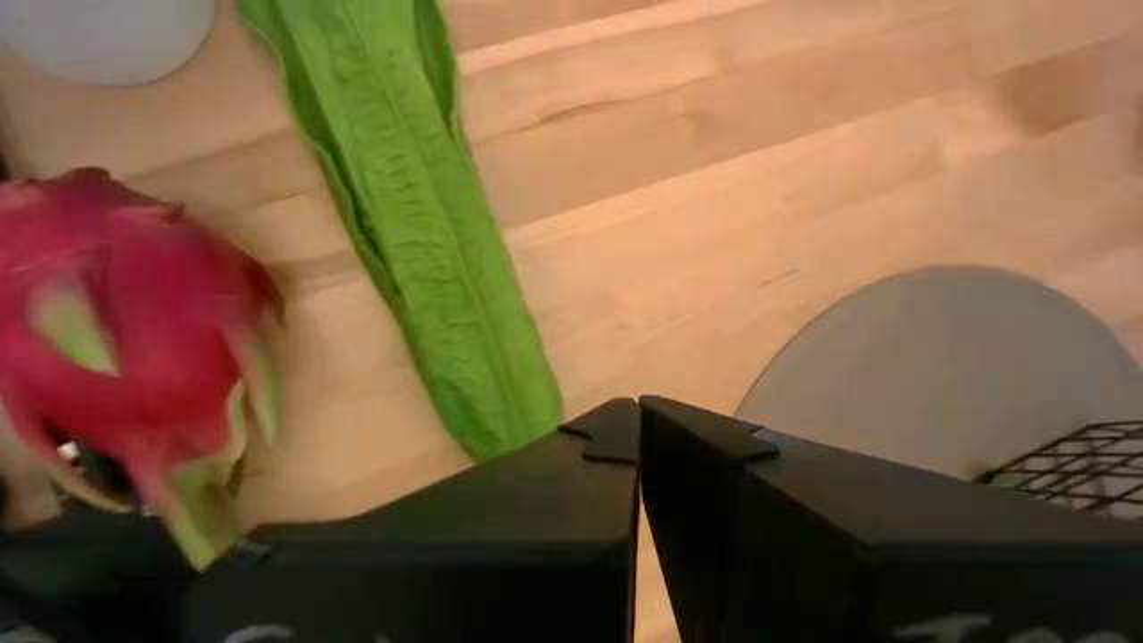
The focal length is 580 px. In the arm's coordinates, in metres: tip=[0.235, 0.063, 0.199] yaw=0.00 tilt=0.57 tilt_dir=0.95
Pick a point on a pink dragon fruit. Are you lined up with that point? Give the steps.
Pink dragon fruit: pixel (136, 375)
Going straight down, the gripper lands at: (629, 428)
Offset right in the image ≈ -0.119 m
Offset up in the image ≈ 0.012 m
Image right, in the arm's axes = (cos(yaw), sin(yaw)) = (cos(0.00), sin(0.00)) = (1.000, 0.000)
Image up, in the arm's axes = (-sin(yaw), cos(yaw)) = (0.000, 1.000)
Move = offset right × image right + offset up × image up = -0.119 × (1.000, 0.000) + 0.012 × (0.000, 1.000) = (-0.119, 0.012) m
Target = tip + move = (0.235, 0.063) + (-0.119, 0.012) = (0.116, 0.075) m
Length of the move = √((-0.119)² + 0.012²) = 0.120 m
Lined up (within 0.02 m)? 0.120 ≥ 0.02, so no
